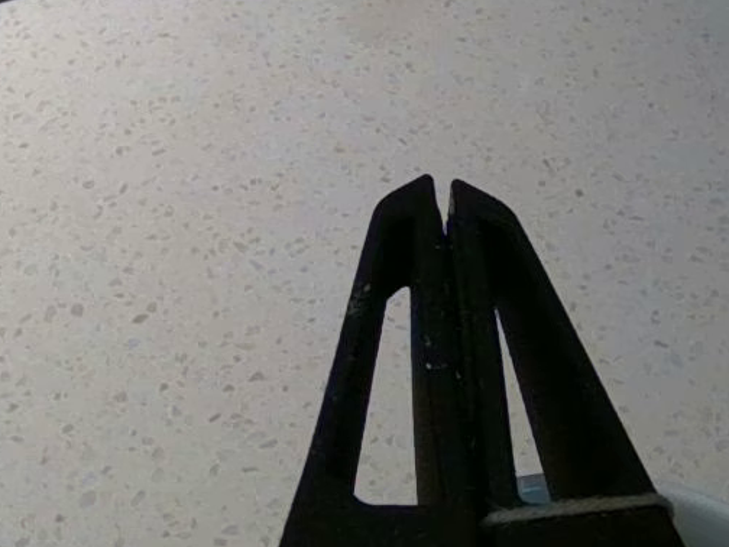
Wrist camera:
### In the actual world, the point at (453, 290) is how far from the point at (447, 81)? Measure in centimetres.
27.3 centimeters

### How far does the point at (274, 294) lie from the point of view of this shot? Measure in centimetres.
28.8 centimeters

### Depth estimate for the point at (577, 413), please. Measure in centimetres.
9.5 centimeters

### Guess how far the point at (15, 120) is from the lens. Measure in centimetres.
33.6 centimeters

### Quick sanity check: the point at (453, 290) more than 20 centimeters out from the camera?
no

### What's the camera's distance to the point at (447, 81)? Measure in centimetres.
36.6 centimeters

